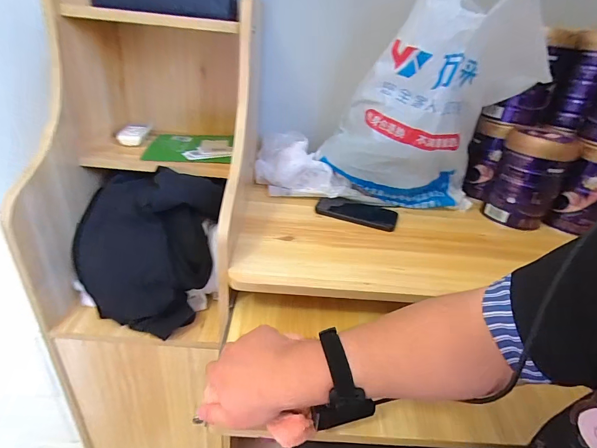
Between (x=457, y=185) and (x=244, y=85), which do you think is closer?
(x=244, y=85)

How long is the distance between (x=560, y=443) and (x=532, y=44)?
0.70 meters

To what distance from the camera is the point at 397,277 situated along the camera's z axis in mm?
556

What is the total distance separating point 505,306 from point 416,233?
36.3 cm

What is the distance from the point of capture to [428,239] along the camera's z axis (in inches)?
26.52

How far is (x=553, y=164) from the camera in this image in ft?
2.19

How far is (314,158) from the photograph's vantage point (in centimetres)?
80.2

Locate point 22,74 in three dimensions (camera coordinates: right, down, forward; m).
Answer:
(-0.779, -0.421, 0.970)

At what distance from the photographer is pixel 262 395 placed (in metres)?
0.36

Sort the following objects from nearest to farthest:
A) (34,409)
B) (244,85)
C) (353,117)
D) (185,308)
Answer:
(244,85)
(185,308)
(353,117)
(34,409)

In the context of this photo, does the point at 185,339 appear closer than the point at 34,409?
Yes

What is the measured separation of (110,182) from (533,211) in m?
0.86

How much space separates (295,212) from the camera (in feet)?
2.38

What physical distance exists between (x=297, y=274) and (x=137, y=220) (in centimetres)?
28.0

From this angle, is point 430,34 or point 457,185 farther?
point 457,185

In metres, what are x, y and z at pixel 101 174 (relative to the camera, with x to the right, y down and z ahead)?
(-0.392, -0.098, 0.684)

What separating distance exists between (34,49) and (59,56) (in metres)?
0.45

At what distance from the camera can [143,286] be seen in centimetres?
57.4

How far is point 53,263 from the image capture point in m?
0.61

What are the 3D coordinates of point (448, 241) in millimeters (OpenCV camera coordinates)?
(294, 35, 673)

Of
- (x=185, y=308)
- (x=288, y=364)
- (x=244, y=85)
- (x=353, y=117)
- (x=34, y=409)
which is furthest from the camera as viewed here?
(x=34, y=409)

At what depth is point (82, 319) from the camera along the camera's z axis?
24.76 inches

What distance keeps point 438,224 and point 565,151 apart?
273 millimetres
